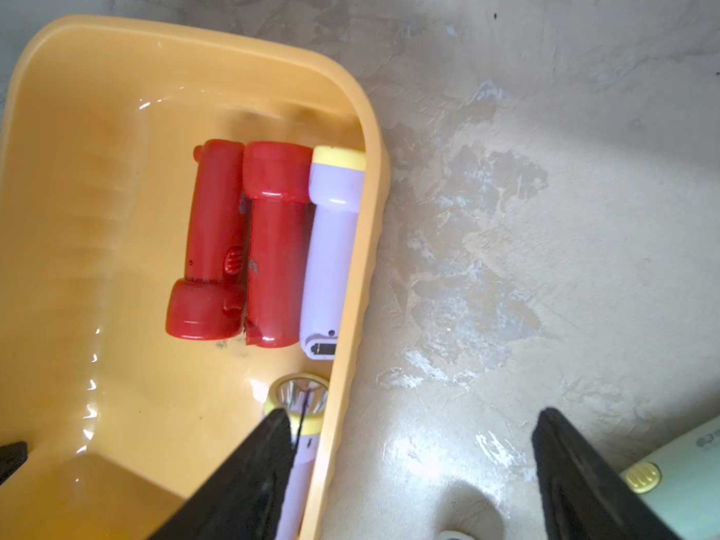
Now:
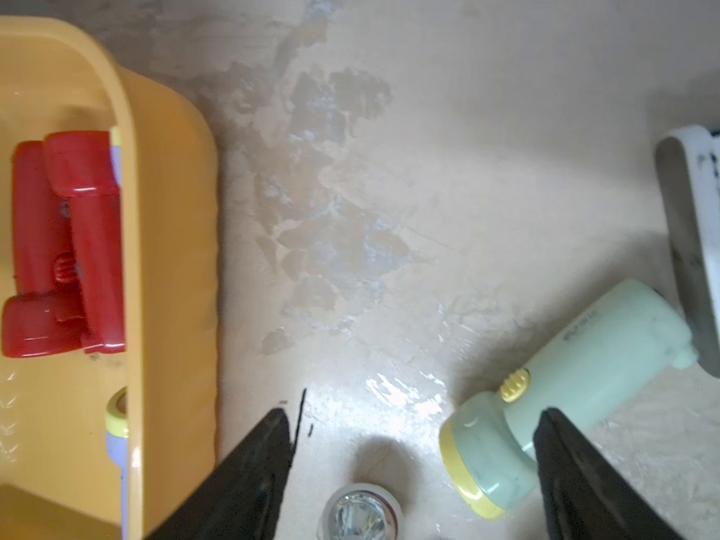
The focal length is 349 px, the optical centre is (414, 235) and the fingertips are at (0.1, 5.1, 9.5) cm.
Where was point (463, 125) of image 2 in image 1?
[612, 223]
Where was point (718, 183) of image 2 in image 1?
out of view
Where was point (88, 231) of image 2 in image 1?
[267, 232]
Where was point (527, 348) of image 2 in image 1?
[643, 438]
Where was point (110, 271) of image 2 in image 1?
[279, 272]
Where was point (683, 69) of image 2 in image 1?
out of view
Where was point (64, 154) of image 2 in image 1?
[263, 160]
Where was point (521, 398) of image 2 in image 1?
[651, 491]
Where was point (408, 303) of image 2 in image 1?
[530, 372]
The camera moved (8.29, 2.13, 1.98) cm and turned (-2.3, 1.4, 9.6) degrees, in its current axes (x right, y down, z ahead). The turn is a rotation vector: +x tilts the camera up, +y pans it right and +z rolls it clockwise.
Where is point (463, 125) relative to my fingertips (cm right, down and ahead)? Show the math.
Match in image 1: (612, 223)
Lens distortion: small
Without the rotation = (612, 223) rotated by (2.3, -1.4, -9.6) degrees = (596, 177)
Shift in x = 596 - 463 = 133 px
Pixels from centre = 596 - 414 = 182 px
Depth = (focal length * move right - pixels from centre * move ahead) / shift = (349 * 8.29 - 182 * 1.98) / 133 = (2893.21 - 360.36) / 133 = 2532.85 / 133 = 19.0 cm
Right of the camera: about 2.7 cm
Down from the camera: about -5.6 cm
Offset = (right, down, depth) - fingertips = (2.7, -5.6, 19.0) - (0.1, 5.1, 9.5) = (2.6, -10.7, 9.5) cm
Between the fingers? no
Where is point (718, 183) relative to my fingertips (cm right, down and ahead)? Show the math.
Match in image 1: out of view, so can't triangulate
Estimated depth: about 14.1 cm
Right of the camera = (x - centre x) * depth / focal length = (718 - 414) * 14.1 / 349 = 12.3 cm
Down from the camera = (y - centre y) * depth / focal length = (183 - 235) * 14.1 / 349 = -2.1 cm
Offset = (right, down, depth) - fingertips = (12.3, -2.1, 14.1) - (0.1, 5.1, 9.5) = (12.2, -7.2, 4.6) cm
Between the fingers? no
